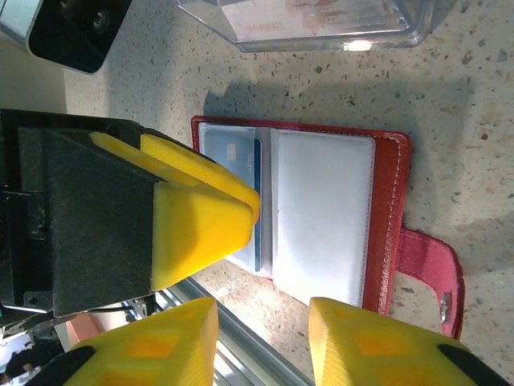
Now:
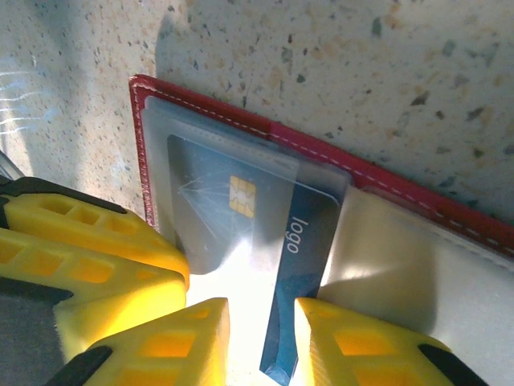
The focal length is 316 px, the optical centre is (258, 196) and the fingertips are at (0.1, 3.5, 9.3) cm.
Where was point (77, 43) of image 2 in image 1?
[162, 100]
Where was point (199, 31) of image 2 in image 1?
[233, 96]
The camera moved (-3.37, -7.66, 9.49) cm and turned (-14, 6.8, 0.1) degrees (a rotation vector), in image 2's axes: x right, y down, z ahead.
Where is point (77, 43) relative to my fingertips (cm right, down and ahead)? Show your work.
Same point in image 1: (162, 100)
Lens distortion: small
Without the rotation = (162, 100) rotated by (14, -6.8, -0.1) degrees = (104, 0)
Disparity in y = 0 - 43 = -43 px
Pixels from centre = 0 - 196 = -196 px
Depth = (focal length * move down - pixels from centre * move ahead) / disparity = (316 * (-7.66) - (-196) * 9.49) / (-43) = (-2420.56 - (-1860.04)) / (-43) = -560.52 / (-43) = 13.0 cm
Right of the camera ~ -7.6 cm
Down from the camera ~ -6.4 cm
From the fingertips = (right, down, depth) - fingertips = (-7.6, -6.4, 13.0) - (0.1, 3.5, 9.3) = (-7.7, -9.9, 3.7) cm
Is that point where the fingertips would close? no
